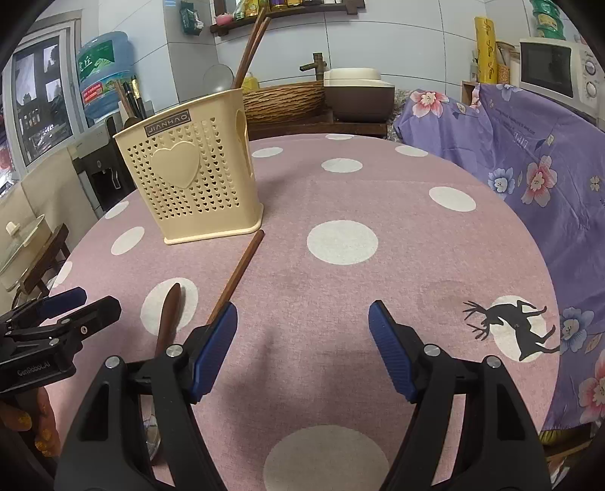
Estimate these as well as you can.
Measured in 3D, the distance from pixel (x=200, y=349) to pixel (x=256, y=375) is 0.076 meters.
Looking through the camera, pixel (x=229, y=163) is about 0.203 meters away.
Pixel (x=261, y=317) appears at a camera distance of 0.172 meters.
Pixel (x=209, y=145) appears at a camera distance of 0.189 meters.
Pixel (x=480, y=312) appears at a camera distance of 0.142 meters.
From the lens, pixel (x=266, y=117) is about 0.746 meters away.
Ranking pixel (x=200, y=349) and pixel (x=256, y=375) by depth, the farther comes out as pixel (x=256, y=375).
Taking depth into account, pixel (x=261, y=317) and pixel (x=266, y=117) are 0.777 meters apart.
